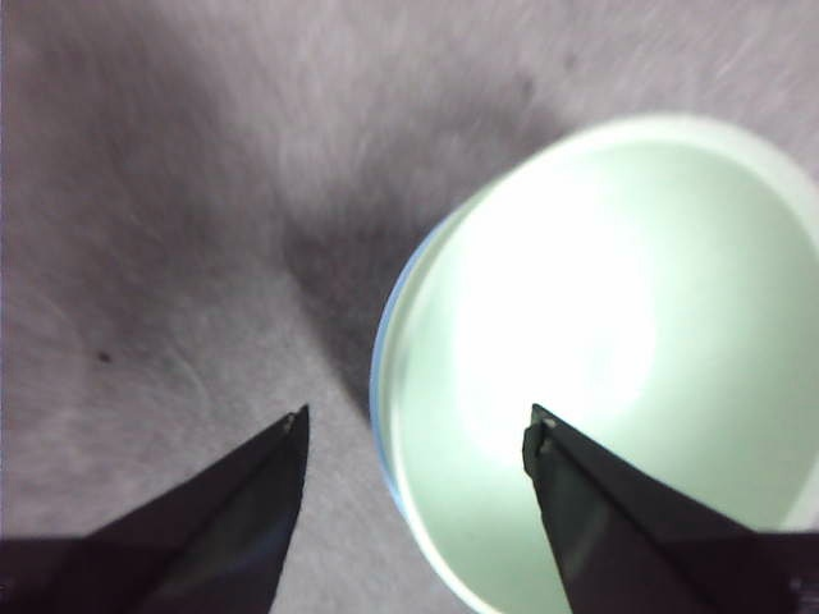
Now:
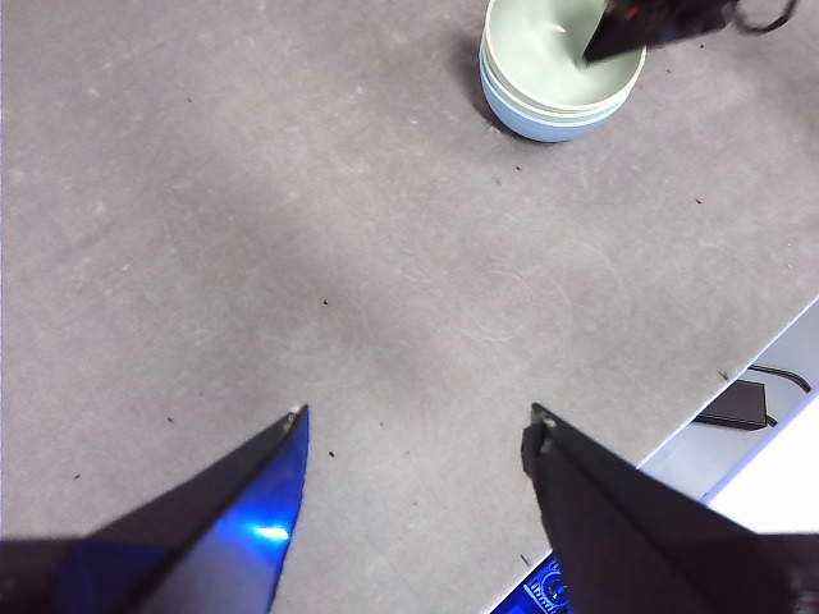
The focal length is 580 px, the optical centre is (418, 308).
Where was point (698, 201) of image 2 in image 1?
out of view
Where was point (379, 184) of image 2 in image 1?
[262, 64]
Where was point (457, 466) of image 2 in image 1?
out of view
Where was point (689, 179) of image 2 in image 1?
out of view
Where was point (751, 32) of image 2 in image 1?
out of view
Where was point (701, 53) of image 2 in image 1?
out of view
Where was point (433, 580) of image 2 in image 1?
out of view
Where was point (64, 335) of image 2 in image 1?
out of view
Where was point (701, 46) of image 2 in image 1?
out of view
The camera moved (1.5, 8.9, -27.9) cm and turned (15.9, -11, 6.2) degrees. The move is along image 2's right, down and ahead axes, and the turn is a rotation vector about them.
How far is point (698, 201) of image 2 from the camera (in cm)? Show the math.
In image 1: out of view, so can't triangulate
Depth by eye ≈ 54.2 cm
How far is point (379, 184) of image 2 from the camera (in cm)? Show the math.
In image 1: (262, 64)
Lens distortion: small
Corrected for the turn = (262, 64) rotated by (-15.9, 11, -6.2) degrees = (369, 253)
Parallax in y = 253 - 184 = 69 px
Pixels from centre = 253 - 308 = -55 px
Depth = (focal length × move down - pixels from centre × move ahead) / parallax = (580 × 8.9 - (-55) × (-27.9)) / 69 = (5162 - 1534.5) / 69 = 3627.5 / 69 = 52.6 cm
